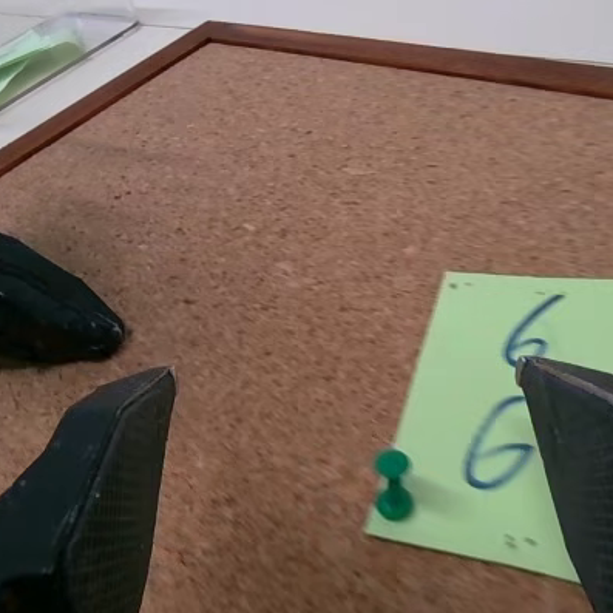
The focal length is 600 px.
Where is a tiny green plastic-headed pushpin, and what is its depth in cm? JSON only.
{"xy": [396, 504], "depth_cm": 11.7}
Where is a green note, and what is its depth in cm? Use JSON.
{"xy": [480, 496], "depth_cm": 11.6}
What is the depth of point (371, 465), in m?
0.13
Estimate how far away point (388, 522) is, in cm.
11.6
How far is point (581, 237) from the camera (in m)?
0.16
